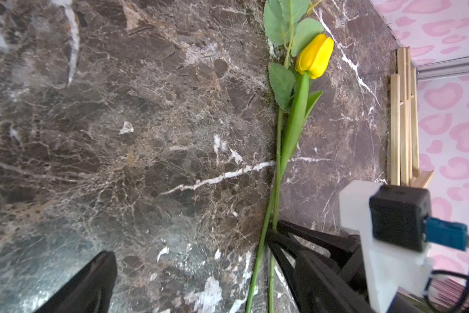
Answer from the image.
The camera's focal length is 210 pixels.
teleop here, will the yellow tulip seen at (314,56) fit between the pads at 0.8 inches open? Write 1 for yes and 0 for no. 0
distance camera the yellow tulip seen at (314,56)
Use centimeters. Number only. 23.5
